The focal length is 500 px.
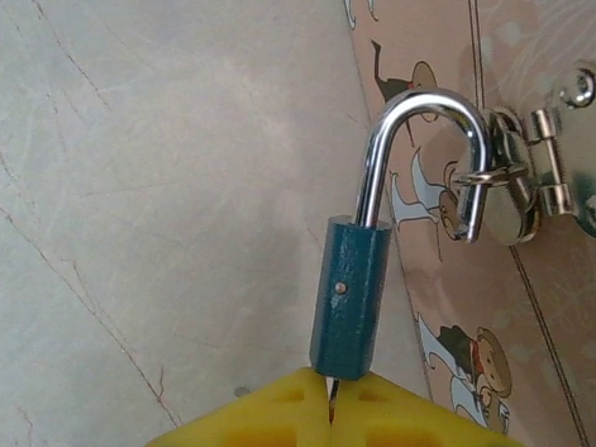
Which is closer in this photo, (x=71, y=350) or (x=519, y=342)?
(x=519, y=342)

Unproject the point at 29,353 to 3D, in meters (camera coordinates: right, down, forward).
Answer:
(-0.060, 0.029, 0.115)

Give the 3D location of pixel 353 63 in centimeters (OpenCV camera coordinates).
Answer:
(1.5, -4.4, 13.5)

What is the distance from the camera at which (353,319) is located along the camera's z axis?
0.272 feet

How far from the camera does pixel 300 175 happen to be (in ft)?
0.428

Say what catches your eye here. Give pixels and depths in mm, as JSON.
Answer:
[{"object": "silvery shackle", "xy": [429, 101], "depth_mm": 77}, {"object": "padlock", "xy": [351, 298], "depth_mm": 83}, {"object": "metal hasp", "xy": [582, 152], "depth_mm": 61}, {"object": "key", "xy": [332, 383], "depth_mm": 86}]

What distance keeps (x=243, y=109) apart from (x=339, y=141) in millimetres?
27

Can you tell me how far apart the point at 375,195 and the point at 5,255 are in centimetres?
8.6

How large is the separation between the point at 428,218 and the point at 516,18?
5.0cm

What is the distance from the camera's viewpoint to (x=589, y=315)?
67mm

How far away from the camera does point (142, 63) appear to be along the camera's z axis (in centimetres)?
12.3

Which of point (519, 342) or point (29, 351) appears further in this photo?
point (29, 351)

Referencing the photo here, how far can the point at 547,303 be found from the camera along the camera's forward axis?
0.075 metres

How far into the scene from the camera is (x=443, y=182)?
0.100m

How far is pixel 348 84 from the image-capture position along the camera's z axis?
0.442 ft

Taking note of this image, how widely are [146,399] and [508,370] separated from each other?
0.081 m

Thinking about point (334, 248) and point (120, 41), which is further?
point (120, 41)

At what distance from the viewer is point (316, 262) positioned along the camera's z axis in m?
0.130
